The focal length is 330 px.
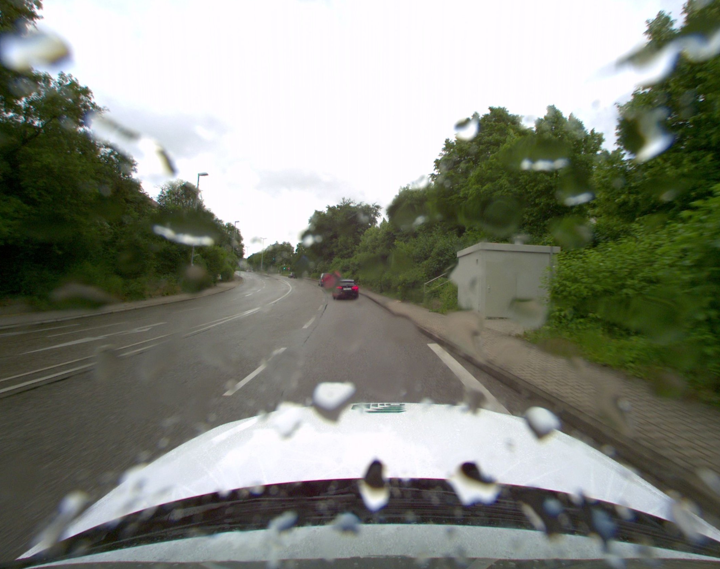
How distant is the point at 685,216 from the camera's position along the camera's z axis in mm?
4100

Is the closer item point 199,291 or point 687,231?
point 687,231

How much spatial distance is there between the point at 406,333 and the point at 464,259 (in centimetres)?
576

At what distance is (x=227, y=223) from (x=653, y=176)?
63811mm

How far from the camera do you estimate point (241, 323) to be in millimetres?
11831

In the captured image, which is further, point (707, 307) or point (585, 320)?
point (585, 320)

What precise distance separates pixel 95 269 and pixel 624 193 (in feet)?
77.2

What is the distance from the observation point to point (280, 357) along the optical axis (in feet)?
22.1

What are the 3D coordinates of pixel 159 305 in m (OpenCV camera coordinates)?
(-11.98, 1.25, 20.18)

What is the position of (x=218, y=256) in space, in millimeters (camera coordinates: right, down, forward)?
(-15403, -3078, 36452)

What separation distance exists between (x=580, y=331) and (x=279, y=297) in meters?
22.6

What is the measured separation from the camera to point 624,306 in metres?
5.68

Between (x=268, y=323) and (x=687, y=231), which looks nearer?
(x=687, y=231)

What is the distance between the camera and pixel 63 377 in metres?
5.61

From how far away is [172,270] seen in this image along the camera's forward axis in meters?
26.9

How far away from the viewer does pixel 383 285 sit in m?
28.5

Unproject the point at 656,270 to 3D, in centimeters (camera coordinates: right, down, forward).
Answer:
(384, -18, 406)

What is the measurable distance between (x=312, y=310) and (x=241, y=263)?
42.8 meters

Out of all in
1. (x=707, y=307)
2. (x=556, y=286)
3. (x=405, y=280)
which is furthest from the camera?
(x=405, y=280)

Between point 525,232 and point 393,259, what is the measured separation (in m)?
12.6

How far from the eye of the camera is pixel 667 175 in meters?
7.52

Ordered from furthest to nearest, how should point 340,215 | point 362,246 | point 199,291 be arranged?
point 340,215 → point 362,246 → point 199,291

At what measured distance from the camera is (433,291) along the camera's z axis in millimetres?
16245
